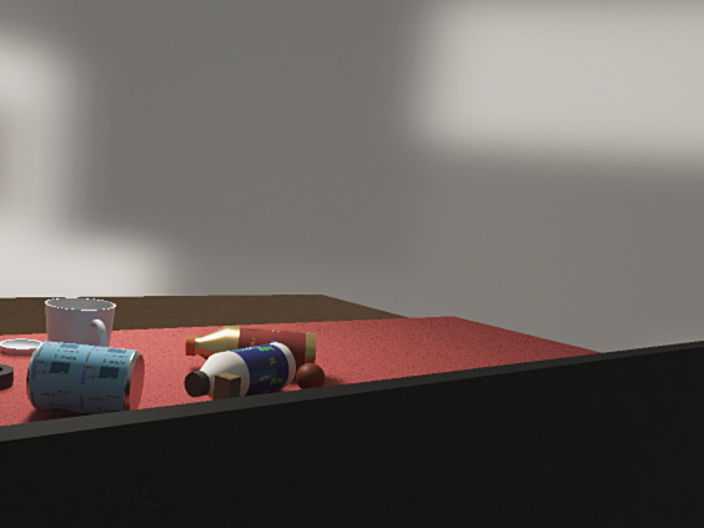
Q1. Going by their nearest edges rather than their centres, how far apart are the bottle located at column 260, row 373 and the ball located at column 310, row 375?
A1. 0.006 meters

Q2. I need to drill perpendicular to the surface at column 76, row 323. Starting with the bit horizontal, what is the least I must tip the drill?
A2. 5 deg

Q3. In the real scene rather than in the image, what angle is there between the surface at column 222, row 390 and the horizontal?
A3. 90 deg

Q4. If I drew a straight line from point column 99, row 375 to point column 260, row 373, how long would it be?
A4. 0.206 meters

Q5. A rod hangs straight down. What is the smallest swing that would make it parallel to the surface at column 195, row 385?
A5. 1 deg

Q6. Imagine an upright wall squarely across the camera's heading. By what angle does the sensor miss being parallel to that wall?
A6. 5 deg

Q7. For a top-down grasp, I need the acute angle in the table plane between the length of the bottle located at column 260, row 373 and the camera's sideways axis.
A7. 59 deg

